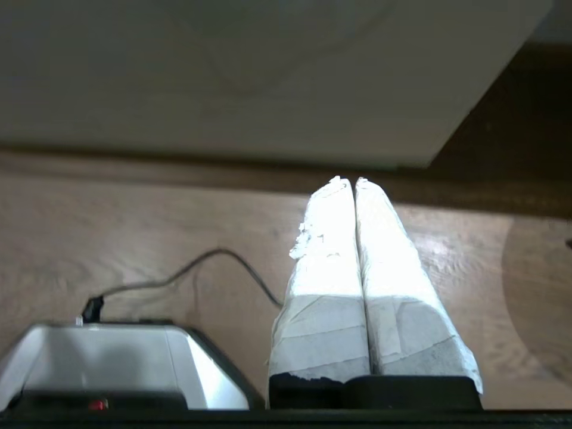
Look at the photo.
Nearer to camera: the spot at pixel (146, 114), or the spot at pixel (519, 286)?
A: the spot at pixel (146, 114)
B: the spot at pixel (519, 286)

A: the spot at pixel (146, 114)

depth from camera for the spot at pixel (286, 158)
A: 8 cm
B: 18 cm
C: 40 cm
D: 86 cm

D: 86 cm

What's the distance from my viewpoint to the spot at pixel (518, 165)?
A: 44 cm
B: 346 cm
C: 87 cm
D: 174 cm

C: 87 cm

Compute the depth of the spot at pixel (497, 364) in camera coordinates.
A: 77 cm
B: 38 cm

A: 77 cm

